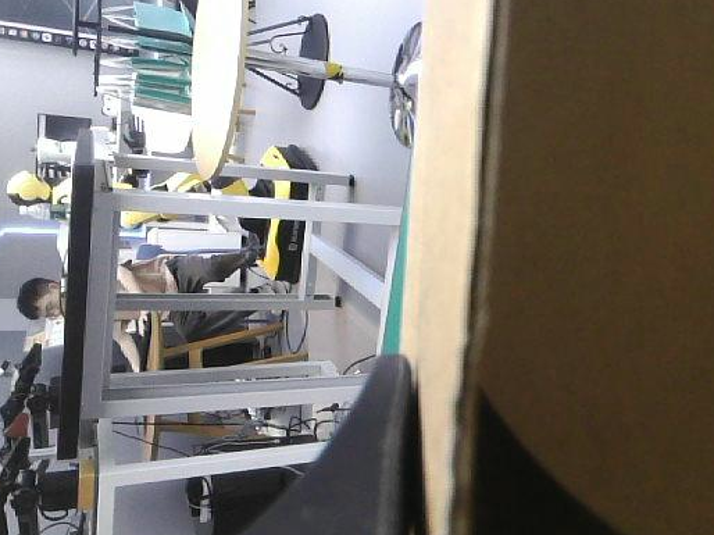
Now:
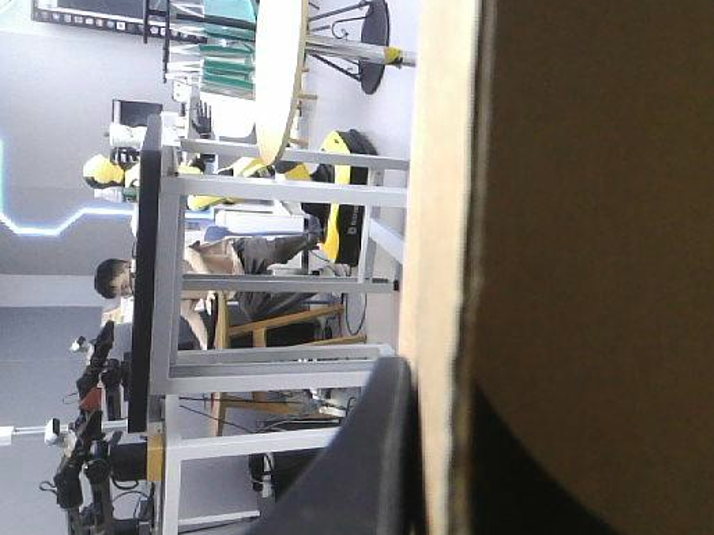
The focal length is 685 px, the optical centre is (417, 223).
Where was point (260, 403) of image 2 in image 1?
[196, 426]
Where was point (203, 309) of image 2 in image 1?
[135, 330]
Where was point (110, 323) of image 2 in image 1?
[37, 346]
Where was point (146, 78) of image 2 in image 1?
[75, 91]
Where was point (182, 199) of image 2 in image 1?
[116, 215]
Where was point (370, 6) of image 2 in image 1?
[309, 21]
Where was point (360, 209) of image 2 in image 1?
[301, 224]
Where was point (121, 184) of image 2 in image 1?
[48, 201]
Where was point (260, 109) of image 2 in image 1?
[198, 122]
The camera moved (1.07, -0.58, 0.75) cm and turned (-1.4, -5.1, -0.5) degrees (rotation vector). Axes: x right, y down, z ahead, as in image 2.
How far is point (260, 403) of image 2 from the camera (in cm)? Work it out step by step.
In image 1: (196, 426)
Lens distortion: small
Without the rotation = (196, 426) rotated by (1.4, 5.1, 0.5) degrees = (261, 402)
Disparity in x = 261 - 260 = 1 px, too small to triangulate
Depth ≈ 269.3 cm
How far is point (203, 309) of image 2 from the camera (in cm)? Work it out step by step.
In image 1: (135, 330)
Lens distortion: small
Without the rotation = (135, 330) rotated by (1.4, 5.1, 0.5) degrees = (204, 308)
Disparity in x = 204 - 203 = 1 px, too small to triangulate
Depth ≈ 299.7 cm
